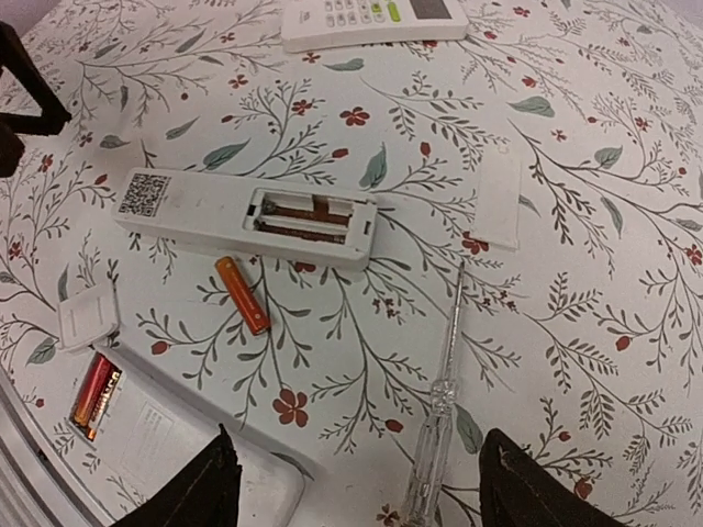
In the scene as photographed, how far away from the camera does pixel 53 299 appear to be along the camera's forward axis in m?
0.19

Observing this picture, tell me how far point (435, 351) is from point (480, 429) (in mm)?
44

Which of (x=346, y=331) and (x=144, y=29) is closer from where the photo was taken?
(x=346, y=331)

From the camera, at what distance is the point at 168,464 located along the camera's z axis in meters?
0.14

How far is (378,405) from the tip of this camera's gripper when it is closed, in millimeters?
72

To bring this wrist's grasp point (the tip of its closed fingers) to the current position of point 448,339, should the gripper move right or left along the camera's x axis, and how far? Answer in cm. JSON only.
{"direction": "right", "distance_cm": 4.4}

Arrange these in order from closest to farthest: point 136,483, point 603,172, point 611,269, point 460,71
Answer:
point 136,483
point 611,269
point 603,172
point 460,71

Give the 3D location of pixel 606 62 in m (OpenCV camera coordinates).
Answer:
(0.213, -0.168, 0.235)

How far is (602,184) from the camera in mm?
195

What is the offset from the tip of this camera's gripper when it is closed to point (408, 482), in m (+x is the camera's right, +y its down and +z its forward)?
(0.024, 0.049, 0.057)

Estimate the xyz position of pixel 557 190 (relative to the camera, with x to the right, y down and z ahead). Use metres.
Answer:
(0.120, -0.042, 0.195)

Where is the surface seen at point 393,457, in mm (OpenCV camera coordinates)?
(18, 89, 155)

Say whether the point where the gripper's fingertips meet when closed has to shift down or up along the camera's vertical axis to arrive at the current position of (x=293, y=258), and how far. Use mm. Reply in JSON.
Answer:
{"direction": "up", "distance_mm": 54}

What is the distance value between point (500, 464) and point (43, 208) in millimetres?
316

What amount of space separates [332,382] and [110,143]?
0.757 ft

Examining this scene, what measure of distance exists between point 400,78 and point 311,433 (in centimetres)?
21.8

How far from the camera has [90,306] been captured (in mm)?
184

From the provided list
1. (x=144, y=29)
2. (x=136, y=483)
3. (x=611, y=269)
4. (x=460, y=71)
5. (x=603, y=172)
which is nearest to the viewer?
(x=136, y=483)

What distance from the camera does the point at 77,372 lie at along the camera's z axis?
0.17 meters

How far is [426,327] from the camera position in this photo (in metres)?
0.17

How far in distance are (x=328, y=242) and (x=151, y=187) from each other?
0.349 feet

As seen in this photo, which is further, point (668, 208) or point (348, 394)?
point (668, 208)

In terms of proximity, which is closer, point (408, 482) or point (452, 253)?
point (408, 482)

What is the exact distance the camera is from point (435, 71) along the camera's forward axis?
0.23 m

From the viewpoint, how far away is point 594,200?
192 millimetres

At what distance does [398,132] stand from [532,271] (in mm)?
110

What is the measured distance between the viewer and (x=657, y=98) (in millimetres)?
221
